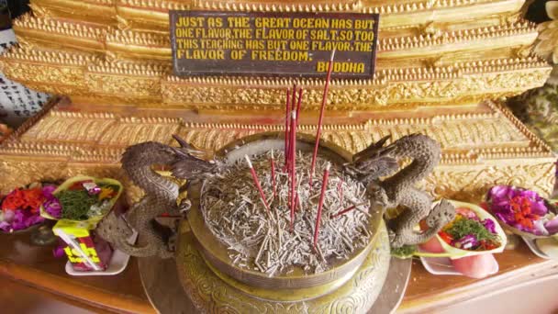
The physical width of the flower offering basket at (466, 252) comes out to 14.4 cm.
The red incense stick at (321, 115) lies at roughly 74.1 cm from the camera.
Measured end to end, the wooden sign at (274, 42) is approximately 39.5 cm.
